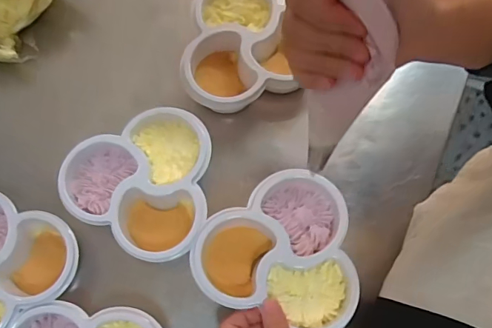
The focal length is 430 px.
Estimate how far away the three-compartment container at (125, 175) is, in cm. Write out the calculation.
Endpoints: (155, 107), (155, 263)
Physical size ≈ 14.8 cm
Apparent size = 263 - 107 = 156 px
Distance from the camera = focal length * physical size / apparent size = 430 * 14.8 / 156 = 40.8 cm
